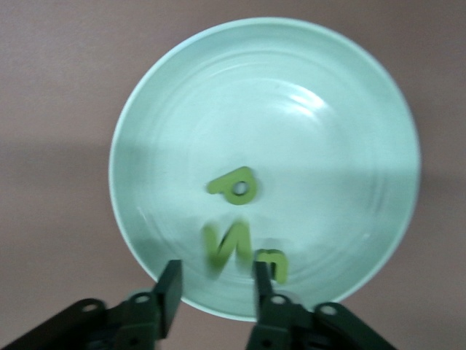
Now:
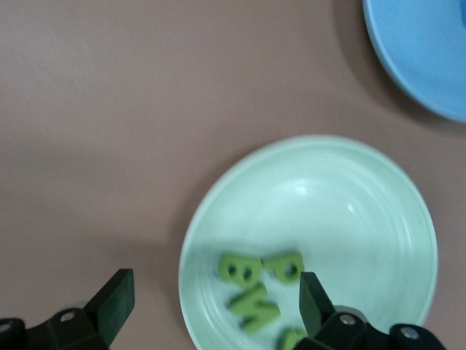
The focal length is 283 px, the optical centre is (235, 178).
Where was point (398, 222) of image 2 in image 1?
[363, 108]
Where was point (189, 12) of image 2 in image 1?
out of view
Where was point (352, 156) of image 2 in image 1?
[285, 39]
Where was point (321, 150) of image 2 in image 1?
[245, 41]
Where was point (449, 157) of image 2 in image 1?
[429, 11]
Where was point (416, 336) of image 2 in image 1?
on the gripper
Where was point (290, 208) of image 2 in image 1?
[228, 119]
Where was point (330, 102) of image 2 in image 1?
out of view
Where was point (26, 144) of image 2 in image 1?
out of view
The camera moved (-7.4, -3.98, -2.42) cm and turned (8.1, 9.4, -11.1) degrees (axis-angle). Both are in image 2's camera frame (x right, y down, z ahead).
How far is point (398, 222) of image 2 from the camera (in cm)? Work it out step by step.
Match in image 1: (363, 108)
Lens distortion: small
Without the rotation = (363, 108) rotated by (-8.1, -9.4, 11.1) degrees = (315, 171)
Parallax in x = 315 - 398 = -83 px
Pixels from centre = 315 - 235 = 80 px
Depth = (focal length × move right - pixels from centre × move ahead) / parallax = (283 × (-7.4) - 80 × (-2.42)) / (-83) = (-2094.2 - (-193.6)) / (-83) = -1900.6 / (-83) = 22.9 cm
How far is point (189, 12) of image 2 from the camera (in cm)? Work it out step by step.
Match in image 1: out of view, so can't triangulate
Depth ≈ 19.9 cm
